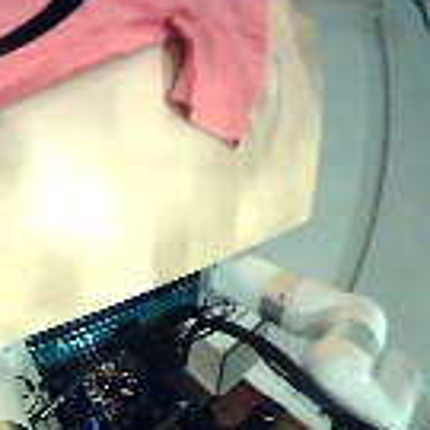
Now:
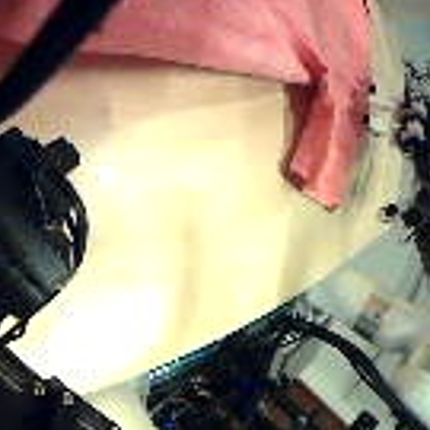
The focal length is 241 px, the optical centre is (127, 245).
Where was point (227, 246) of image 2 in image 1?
[61, 212]
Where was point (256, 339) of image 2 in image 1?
[157, 327]
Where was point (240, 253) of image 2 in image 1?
[80, 220]
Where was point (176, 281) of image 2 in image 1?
[9, 243]
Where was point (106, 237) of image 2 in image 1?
out of view
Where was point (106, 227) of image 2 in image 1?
out of view
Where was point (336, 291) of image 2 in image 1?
[236, 275]
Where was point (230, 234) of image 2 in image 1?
[62, 199]
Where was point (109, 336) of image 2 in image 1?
out of view
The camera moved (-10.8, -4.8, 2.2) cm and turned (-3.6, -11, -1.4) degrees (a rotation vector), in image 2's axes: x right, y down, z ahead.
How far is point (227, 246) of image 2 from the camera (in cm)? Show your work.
Match in image 1: (61, 212)
Lens distortion: small
Corrected for the turn = (61, 212) rotated by (3.6, 11, 1.4) degrees = (109, 197)
Disparity in x = 109 - 227 = -118 px
Pixels from centre = 109 - 127 = -18 px
Depth = (focal length · move right - pixels from centre · move ahead) / disparity = (241 · (-10.8) - (-18) · 2.2) / (-118) = (-2602.8 - (-39.6)) / (-118) = -2563.2 / (-118) = 21.7 cm
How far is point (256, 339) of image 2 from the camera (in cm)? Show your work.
Match in image 1: (157, 327)
Lens distortion: too large to triangulate
Depth by eye ≈ 40.1 cm
